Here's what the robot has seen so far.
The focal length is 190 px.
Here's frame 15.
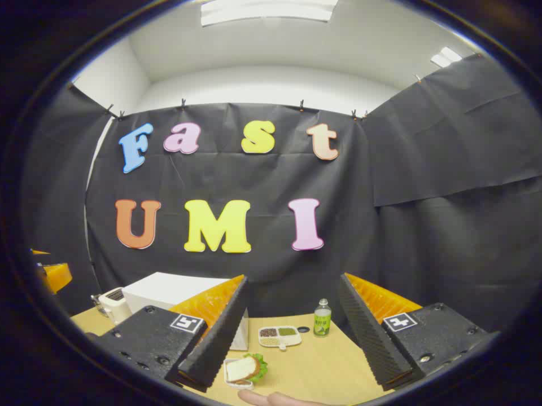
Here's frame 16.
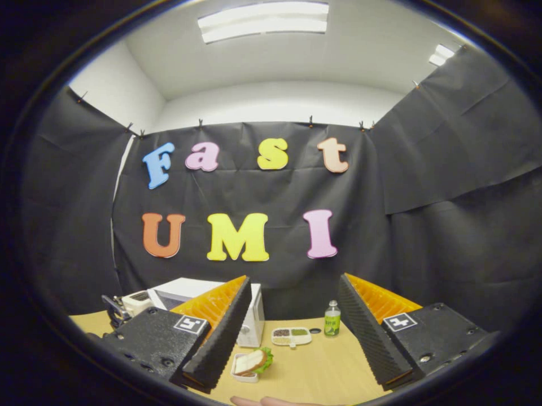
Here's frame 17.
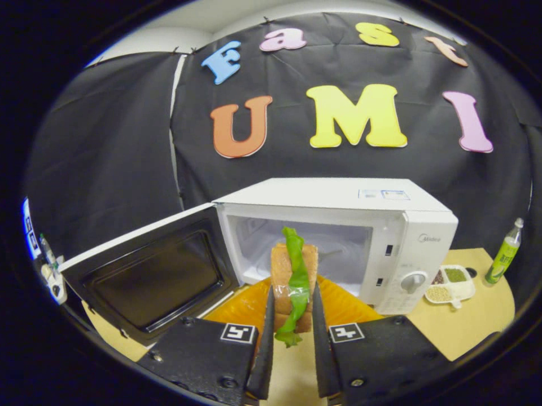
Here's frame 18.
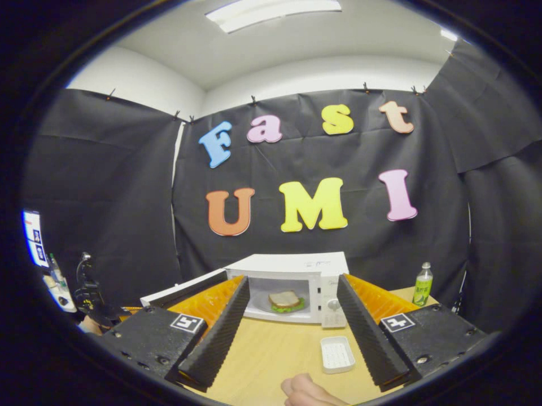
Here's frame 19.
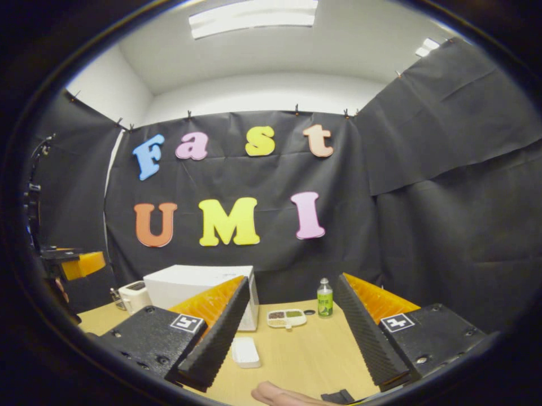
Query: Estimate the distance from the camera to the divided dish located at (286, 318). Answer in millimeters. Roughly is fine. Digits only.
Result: 604
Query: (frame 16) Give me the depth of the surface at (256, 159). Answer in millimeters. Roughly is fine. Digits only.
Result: 1118
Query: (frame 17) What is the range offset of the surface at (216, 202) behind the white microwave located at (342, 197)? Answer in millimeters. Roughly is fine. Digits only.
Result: 60
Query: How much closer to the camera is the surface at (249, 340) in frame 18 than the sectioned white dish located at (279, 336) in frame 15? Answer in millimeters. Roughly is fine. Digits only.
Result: 104
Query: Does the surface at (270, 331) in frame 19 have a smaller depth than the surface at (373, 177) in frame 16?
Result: Yes.
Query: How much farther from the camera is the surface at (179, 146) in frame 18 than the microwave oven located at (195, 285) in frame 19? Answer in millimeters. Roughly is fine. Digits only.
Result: 688
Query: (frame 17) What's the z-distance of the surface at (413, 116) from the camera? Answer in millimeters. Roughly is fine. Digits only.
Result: 407
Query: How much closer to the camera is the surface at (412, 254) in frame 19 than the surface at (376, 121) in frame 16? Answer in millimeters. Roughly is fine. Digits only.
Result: 465
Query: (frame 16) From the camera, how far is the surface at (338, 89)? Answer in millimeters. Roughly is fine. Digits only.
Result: 1686
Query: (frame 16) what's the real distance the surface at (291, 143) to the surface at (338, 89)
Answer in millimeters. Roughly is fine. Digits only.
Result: 1420
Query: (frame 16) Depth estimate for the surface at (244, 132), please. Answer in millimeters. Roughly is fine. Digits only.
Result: 1171
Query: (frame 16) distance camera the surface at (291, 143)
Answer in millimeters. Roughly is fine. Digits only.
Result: 1137
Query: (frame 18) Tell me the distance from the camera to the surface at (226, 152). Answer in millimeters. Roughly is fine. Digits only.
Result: 1095
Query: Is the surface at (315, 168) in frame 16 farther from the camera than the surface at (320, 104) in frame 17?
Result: Yes.
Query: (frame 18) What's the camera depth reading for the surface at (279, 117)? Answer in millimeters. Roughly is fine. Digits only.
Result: 1073
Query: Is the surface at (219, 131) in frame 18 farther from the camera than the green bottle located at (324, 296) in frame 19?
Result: Yes.
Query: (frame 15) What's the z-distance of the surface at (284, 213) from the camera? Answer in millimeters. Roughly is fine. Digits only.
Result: 923
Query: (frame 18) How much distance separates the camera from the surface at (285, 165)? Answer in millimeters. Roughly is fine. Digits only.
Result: 1015
